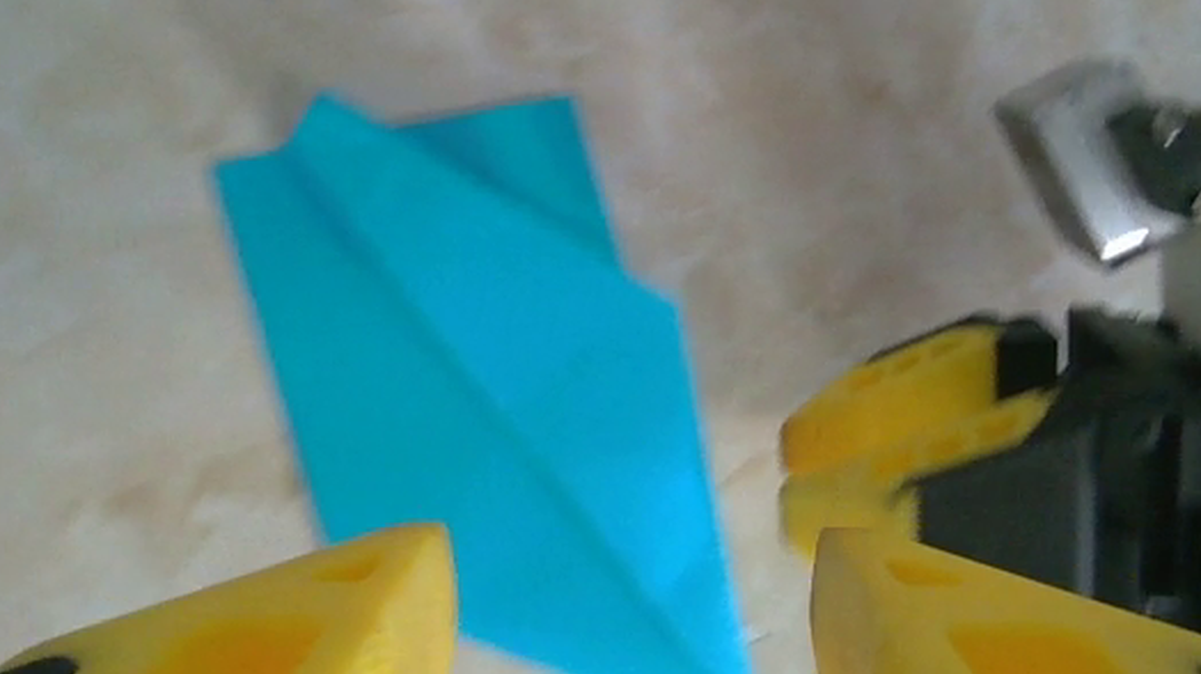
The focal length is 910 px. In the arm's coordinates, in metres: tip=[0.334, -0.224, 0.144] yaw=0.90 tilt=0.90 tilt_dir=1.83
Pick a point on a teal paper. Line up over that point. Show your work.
Teal paper: at (482, 381)
Where the gripper would land: (273, 505)
Gap right in the image ≈ 0.047 m
Gap up in the image ≈ 0.029 m
Image right, in the arm's axes = (cos(yaw), sin(yaw)) = (cos(0.90), sin(0.90)) = (0.622, 0.783)
Image up, in the arm's axes = (-sin(yaw), cos(yaw)) = (-0.783, 0.622)
Move = gap right · image right + gap up · image up = 0.047 · (0.622, 0.783) + 0.029 · (-0.783, 0.622) = (0.007, 0.055) m
Target = tip + move = (0.334, -0.224) + (0.007, 0.055) = (0.341, -0.169) m
Distance to move = √(0.007² + 0.055²) = 0.055 m
Lined up to begin with (within 0.02 m)? 0.055 ≥ 0.02, so no
